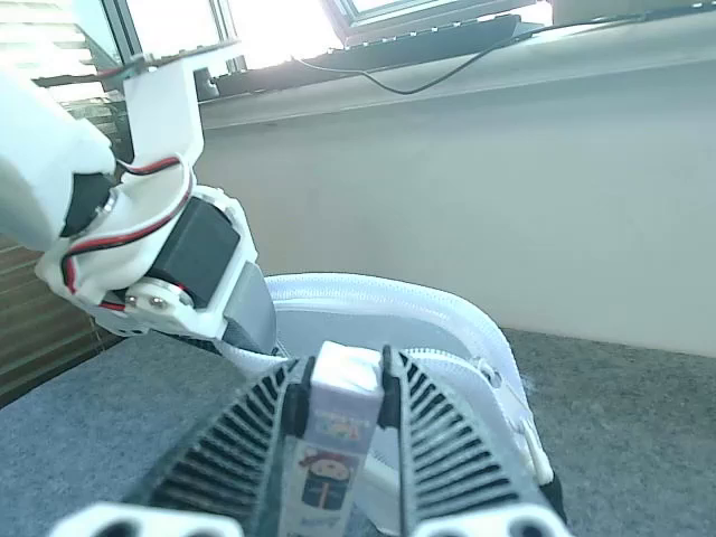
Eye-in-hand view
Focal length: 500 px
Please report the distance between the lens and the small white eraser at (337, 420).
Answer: That's 11.9 centimeters.
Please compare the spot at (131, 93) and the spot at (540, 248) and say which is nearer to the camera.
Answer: The spot at (131, 93) is closer to the camera.
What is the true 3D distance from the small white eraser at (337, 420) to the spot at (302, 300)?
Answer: Estimated: 10.3 centimeters.
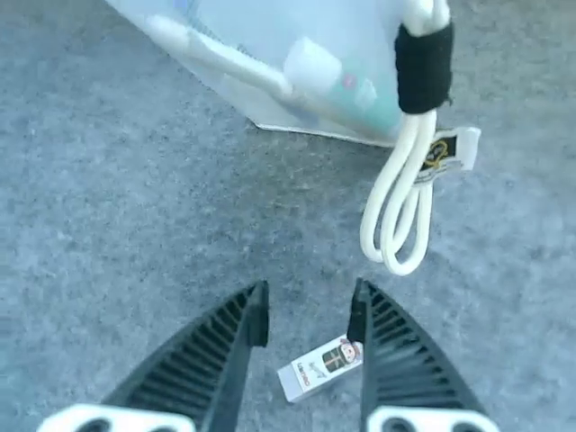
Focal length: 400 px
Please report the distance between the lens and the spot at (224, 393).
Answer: That's 8.8 centimeters.
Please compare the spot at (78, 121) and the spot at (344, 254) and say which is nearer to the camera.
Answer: The spot at (344, 254) is closer to the camera.
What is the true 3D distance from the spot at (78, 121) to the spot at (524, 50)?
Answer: Estimated: 34.9 centimeters.
